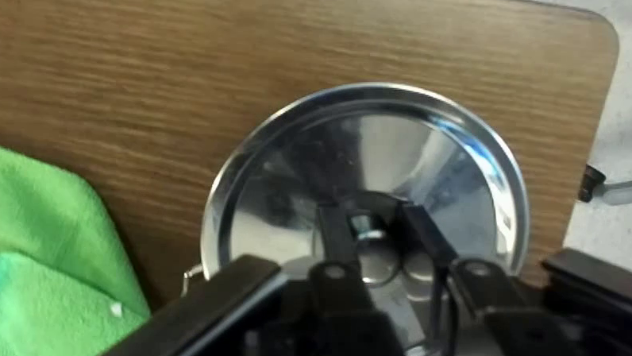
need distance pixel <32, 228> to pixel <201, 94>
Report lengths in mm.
About 94 mm.

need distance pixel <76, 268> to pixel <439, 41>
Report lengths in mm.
About 184 mm.

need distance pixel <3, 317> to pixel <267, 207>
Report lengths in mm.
About 153 mm.

